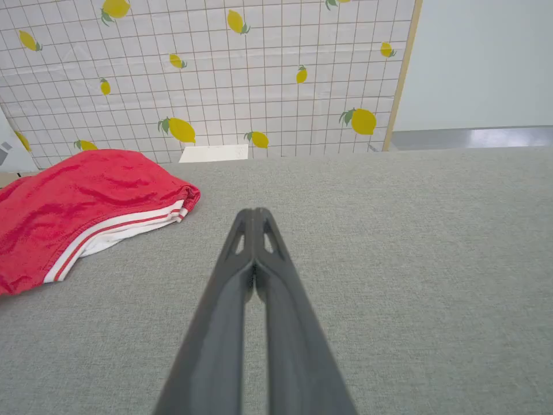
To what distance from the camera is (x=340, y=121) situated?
0.920 m

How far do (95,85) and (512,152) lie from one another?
1005 millimetres

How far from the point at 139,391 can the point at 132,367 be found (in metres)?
0.019

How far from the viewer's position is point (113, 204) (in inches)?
11.76

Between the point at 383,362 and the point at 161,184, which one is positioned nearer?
the point at 383,362

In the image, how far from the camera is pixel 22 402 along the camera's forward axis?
17.5 cm

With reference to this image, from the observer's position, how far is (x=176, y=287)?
0.245m

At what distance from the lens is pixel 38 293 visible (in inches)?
9.50

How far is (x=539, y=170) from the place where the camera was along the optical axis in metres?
0.405

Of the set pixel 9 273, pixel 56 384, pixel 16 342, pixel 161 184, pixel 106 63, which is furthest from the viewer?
pixel 106 63

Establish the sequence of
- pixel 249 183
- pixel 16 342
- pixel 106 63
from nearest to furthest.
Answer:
pixel 16 342 → pixel 249 183 → pixel 106 63

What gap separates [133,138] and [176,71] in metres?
0.281

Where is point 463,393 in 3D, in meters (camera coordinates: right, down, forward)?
(0.120, 0.119, 0.192)

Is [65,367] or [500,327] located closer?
[65,367]

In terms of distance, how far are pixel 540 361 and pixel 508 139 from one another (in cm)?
134.4

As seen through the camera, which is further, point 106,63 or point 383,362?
point 106,63

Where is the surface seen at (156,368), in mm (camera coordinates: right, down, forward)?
(-86, 117, 196)

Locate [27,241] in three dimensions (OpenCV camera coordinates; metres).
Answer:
(-0.241, 0.033, 0.244)

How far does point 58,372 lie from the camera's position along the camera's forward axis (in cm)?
19.1

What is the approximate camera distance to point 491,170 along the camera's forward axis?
403 millimetres

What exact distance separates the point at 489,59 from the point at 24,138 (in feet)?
5.429

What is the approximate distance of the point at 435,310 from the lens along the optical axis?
233 mm

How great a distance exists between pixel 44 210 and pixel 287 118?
0.758 metres
